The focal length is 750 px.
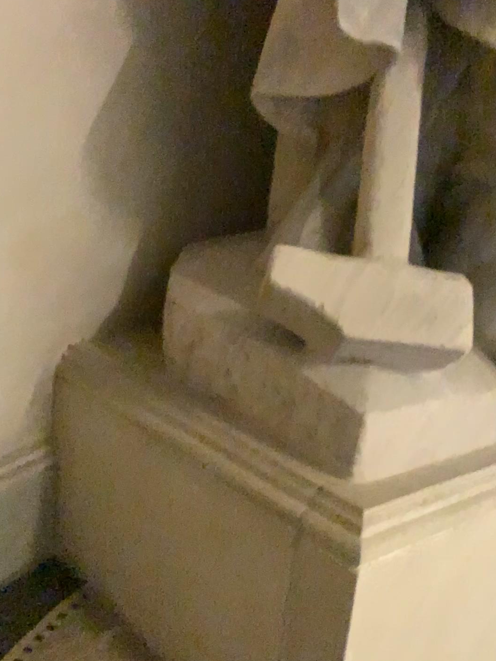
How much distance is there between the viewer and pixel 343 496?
1191mm

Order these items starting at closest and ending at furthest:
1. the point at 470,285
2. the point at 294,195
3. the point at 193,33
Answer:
the point at 470,285
the point at 294,195
the point at 193,33

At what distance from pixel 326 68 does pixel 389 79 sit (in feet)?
0.52

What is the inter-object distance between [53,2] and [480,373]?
1128mm

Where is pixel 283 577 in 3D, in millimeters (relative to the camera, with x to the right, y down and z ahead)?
(59, 404, 1229)

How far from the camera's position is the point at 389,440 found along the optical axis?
124 cm

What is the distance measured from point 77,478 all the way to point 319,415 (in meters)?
0.74

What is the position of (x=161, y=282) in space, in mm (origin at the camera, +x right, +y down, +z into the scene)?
(-233, -129, 2049)

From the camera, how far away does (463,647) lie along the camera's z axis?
1.42 metres

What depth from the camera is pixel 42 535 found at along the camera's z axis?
1833 millimetres

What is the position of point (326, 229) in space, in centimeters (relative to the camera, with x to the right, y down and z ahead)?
(17, -21, 161)

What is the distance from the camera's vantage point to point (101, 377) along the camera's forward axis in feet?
5.52

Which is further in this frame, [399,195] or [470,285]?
[470,285]

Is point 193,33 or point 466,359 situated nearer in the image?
point 466,359

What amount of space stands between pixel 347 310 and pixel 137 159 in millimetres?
888

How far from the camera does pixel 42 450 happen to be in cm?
181

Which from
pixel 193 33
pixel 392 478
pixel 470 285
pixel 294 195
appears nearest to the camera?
pixel 392 478

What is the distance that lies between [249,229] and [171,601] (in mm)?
1104

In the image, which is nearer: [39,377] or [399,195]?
[399,195]

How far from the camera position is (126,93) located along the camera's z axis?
1.80m

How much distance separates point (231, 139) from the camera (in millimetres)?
2133

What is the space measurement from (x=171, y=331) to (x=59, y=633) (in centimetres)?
67

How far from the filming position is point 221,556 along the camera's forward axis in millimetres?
1357
